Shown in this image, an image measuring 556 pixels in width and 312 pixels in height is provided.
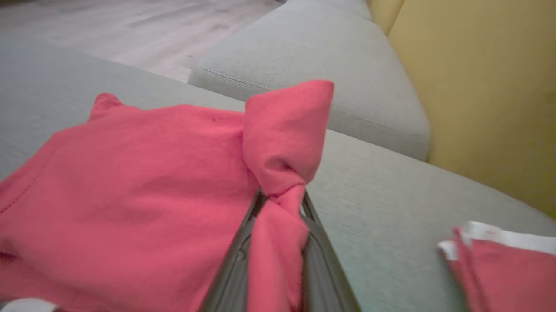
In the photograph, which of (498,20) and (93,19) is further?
(93,19)

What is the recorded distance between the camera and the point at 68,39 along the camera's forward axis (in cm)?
106.6

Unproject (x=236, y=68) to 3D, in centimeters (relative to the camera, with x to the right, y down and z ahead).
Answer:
(-8.6, -21.9, 44.5)

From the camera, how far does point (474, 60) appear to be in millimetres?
422

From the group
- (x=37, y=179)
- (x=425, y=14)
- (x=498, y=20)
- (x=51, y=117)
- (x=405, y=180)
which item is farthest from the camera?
(x=425, y=14)

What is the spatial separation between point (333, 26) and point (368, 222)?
3.029 ft

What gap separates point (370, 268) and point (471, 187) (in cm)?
23.9

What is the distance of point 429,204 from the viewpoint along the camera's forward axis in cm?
24.2

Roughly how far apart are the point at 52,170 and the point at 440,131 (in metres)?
0.60

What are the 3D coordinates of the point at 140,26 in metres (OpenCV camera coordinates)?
(-0.896, -0.956, 1.353)

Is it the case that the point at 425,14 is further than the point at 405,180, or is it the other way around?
the point at 425,14

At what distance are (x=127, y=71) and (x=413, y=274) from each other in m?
0.43

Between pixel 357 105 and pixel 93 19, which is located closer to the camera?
pixel 357 105

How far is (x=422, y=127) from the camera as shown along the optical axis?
18.94 inches

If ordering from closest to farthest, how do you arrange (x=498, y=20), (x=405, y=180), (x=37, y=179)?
(x=37, y=179) < (x=405, y=180) < (x=498, y=20)

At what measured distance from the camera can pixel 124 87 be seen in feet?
0.89

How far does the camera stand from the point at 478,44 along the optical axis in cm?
42.5

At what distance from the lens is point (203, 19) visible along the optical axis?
5.605ft

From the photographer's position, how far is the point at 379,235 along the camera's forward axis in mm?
191

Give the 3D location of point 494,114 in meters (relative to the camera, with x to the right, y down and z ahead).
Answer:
(0.373, -0.102, 0.355)

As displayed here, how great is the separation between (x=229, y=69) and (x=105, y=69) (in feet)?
0.70

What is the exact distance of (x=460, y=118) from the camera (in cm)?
41.8

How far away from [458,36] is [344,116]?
0.39 metres
